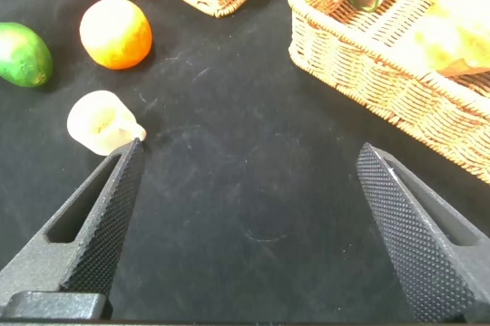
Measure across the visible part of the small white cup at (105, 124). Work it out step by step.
Actual span ≈ 5.3 cm
Endpoints: (83, 145), (125, 106)
Apparent span = sqrt((125 - 83)^2 + (145 - 106)^2) = 57 px
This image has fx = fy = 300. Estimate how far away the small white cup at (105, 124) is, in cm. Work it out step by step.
Distance from the camera = focal length * actual span / apparent span = 300 * 5.3 / 57 = 27.9 cm
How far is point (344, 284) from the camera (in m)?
0.218
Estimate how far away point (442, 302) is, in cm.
7.4
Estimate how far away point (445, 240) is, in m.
0.076
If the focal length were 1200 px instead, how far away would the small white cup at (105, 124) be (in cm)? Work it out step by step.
Distance from the camera = focal length * actual span / apparent span = 1200 * 5.3 / 57 = 111.6 cm
